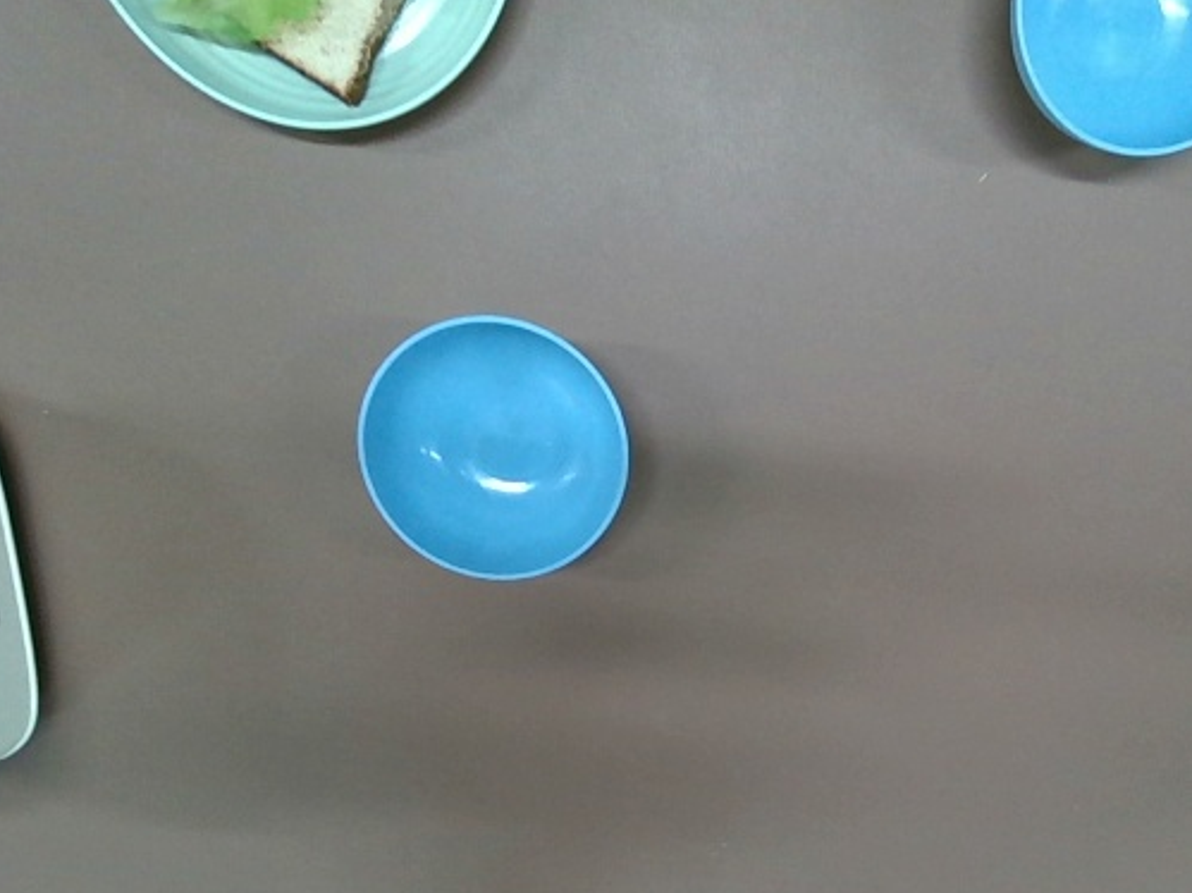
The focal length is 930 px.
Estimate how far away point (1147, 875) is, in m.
0.632
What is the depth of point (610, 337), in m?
0.498
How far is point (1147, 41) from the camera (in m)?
0.459
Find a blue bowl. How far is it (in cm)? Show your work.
Location: (495, 450)
Edge pixels: (359, 447), (627, 447)
Size in the image = 627 - 359 = 268 px
Real size ≈ 13.3 cm
Depth = focal length × real size / size in the image = 930 × 13.3 / 268 = 46.2 cm
